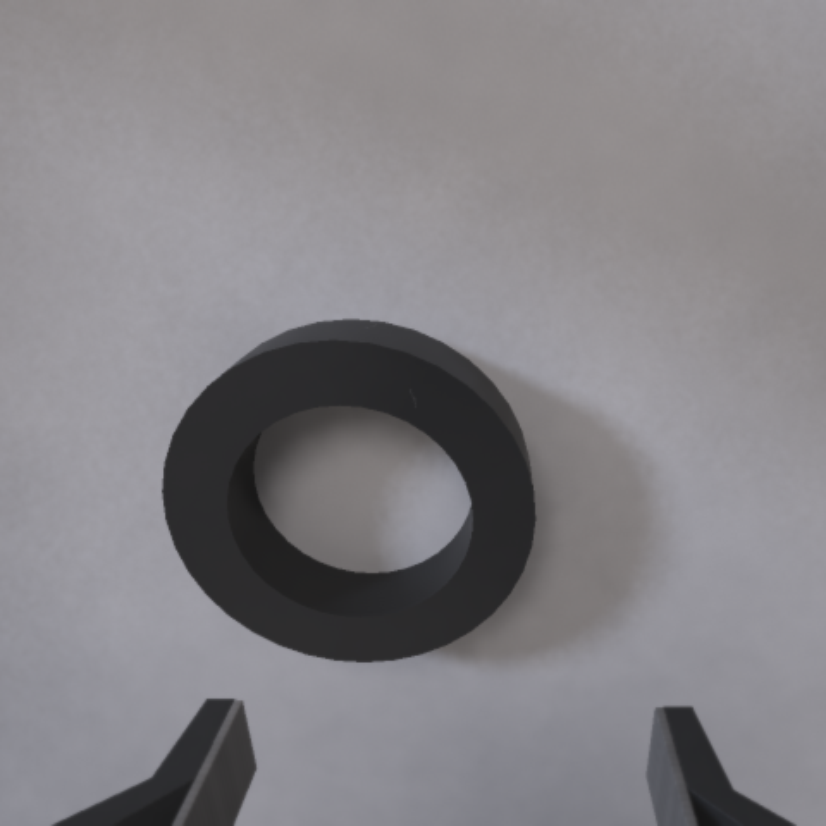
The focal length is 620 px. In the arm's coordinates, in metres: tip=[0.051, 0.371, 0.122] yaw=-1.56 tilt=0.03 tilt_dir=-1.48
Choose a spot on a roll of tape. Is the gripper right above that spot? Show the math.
Roll of tape: at (314, 589)
Going straight down, the gripper lands at: (465, 468)
Gap right in the image ~ -0.052 m
Gap up in the image ~ -0.038 m
Image right, in the arm's axes = (cos(yaw), sin(yaw)) = (cos(-1.56), sin(-1.56)) = (0.011, -1.000)
Image up, in the arm's axes = (-sin(yaw), cos(yaw)) = (1.000, 0.011)
Move = gap right * image right + gap up * image up = -0.052 * (0.011, -1.000) + (-0.038) * (1.000, 0.011) = (-0.039, 0.052) m
Goal = tip + move = (0.051, 0.371) + (-0.039, 0.052) = (0.012, 0.423) m
Distance to move = sqrt((-0.039)**2 + 0.052**2) = 0.065 m
Lined up (within 0.02 m)? 0.065 >= 0.02, so no
